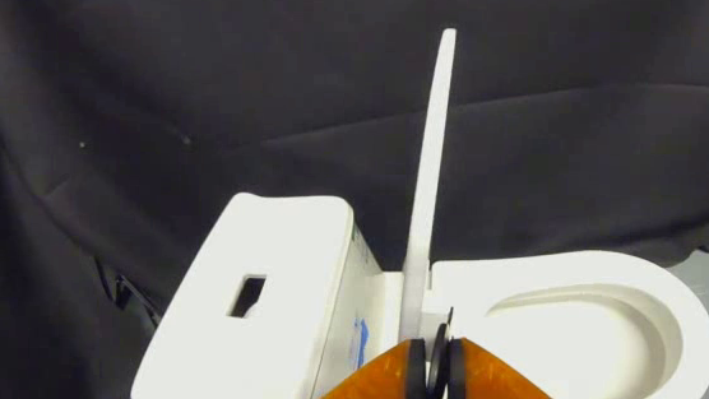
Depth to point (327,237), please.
Estimated at 52.4cm.
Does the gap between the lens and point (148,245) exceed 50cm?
Yep
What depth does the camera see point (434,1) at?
57.2cm from the camera.
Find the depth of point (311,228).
Point (311,228) sits about 54.3cm away.
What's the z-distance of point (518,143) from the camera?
Maybe 76.3cm.
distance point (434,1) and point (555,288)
Roughly 56.1cm.
